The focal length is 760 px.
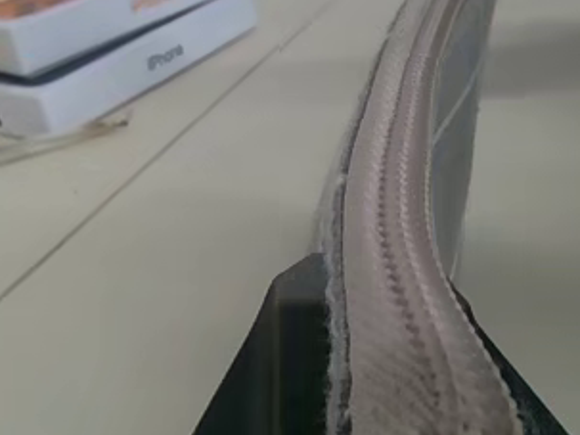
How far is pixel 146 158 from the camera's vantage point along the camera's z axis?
355 millimetres

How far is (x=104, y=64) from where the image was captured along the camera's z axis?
0.408 meters

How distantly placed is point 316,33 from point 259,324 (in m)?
0.427

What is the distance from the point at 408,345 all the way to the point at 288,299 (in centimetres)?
1.7

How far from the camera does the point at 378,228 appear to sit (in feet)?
0.222

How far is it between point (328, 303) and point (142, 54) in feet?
1.255

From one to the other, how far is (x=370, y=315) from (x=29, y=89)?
359 mm

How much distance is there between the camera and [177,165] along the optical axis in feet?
1.130

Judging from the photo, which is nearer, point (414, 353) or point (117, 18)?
point (414, 353)

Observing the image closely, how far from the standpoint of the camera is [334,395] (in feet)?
0.201

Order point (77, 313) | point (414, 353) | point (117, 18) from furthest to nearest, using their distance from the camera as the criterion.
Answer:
point (117, 18) > point (77, 313) > point (414, 353)

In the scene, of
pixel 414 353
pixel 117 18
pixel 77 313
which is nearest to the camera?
pixel 414 353

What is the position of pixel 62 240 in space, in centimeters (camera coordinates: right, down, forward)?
(-9.1, 0.9, 30.0)

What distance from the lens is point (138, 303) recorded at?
10.08 inches

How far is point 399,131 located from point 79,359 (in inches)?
7.17

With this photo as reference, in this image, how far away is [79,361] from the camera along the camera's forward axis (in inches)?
9.23

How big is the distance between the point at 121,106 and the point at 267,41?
0.112m

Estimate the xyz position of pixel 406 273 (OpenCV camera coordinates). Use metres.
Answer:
(0.010, 0.005, 0.064)

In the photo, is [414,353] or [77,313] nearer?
[414,353]

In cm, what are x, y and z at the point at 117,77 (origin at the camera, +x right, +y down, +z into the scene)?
(-9.5, -7.7, 41.3)

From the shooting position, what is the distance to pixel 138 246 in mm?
289

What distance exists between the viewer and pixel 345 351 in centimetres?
6.1
